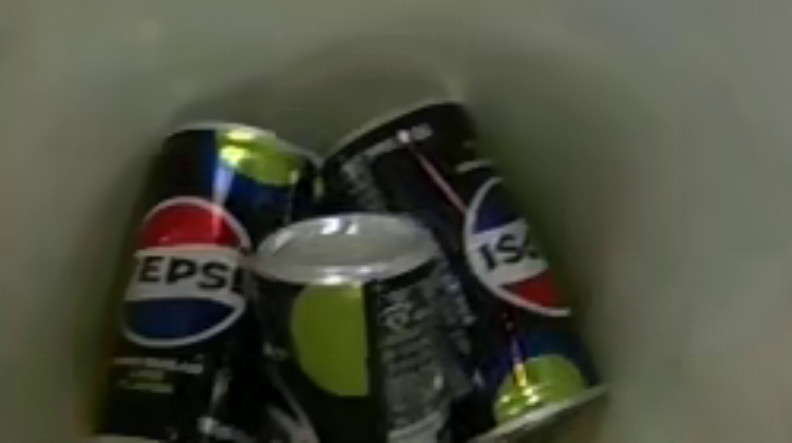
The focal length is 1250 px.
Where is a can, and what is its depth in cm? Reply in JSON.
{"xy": [359, 441], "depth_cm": 32.5}
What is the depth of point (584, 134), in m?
0.368
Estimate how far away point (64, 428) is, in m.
0.347
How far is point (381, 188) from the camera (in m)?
0.372
